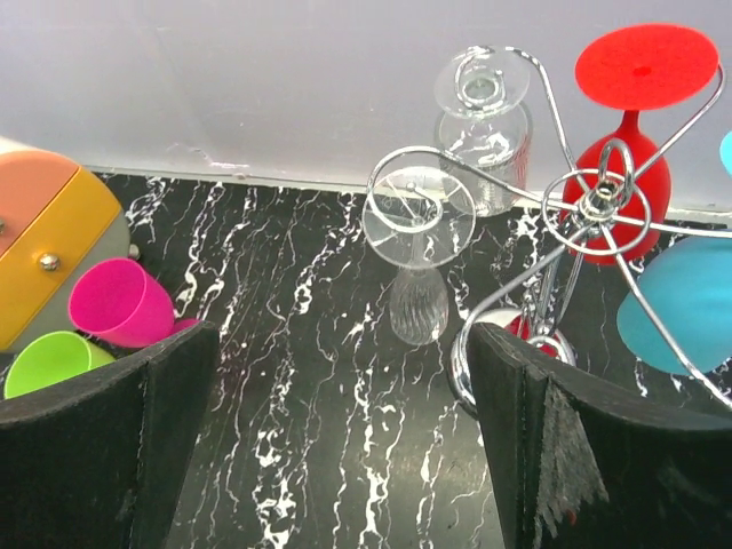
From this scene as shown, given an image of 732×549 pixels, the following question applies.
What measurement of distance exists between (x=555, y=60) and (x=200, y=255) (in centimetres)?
51.8

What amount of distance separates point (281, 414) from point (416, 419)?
0.527 feet

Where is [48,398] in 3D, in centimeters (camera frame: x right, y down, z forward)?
(-5.7, 2.1, 7.9)

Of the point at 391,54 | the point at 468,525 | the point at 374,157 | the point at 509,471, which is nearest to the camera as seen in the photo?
the point at 509,471

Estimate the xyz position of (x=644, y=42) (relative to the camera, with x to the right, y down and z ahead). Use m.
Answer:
(0.174, -0.148, 0.278)

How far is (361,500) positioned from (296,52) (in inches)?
20.15

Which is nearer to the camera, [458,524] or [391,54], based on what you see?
[458,524]

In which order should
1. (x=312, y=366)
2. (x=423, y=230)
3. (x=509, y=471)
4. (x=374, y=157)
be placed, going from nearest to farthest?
(x=509, y=471) < (x=423, y=230) < (x=312, y=366) < (x=374, y=157)

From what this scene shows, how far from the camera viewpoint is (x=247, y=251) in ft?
2.130

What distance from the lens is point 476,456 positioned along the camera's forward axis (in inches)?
19.34

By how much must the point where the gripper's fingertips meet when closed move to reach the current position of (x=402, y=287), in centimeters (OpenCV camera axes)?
(3.6, -1.0, 20.5)

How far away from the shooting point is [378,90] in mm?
548

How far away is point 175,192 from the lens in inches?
28.23

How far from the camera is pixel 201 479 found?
1.688 feet

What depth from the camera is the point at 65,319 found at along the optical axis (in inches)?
22.38

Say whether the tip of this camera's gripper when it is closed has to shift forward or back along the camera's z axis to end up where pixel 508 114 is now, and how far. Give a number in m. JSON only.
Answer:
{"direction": "forward", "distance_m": 0.125}

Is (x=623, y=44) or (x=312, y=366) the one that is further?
(x=312, y=366)

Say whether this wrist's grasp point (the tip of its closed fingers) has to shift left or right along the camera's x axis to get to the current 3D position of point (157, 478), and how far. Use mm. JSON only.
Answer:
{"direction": "left", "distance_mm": 40}

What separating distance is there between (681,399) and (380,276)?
37.4 centimetres

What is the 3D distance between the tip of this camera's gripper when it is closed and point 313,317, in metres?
0.446

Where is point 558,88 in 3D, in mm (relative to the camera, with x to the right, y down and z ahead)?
(216, -214, 502)

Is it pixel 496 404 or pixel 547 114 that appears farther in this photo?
pixel 547 114

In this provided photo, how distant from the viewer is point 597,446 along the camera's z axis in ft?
0.234

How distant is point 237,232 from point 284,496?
1.205ft

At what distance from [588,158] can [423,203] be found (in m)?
0.171

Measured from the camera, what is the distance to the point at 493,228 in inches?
24.34

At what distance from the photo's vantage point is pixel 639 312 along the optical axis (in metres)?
0.333
